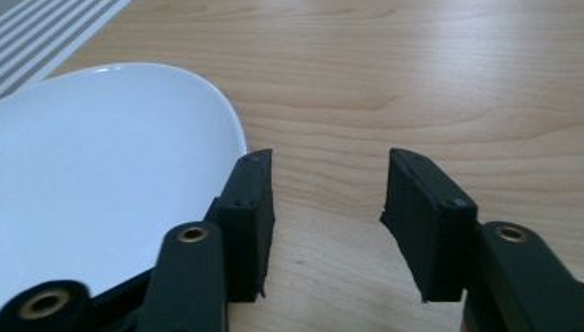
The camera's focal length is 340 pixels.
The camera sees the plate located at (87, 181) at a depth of 19 cm.
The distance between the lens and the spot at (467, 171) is 16 cm.
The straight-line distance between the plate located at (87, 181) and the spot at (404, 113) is 18 cm.
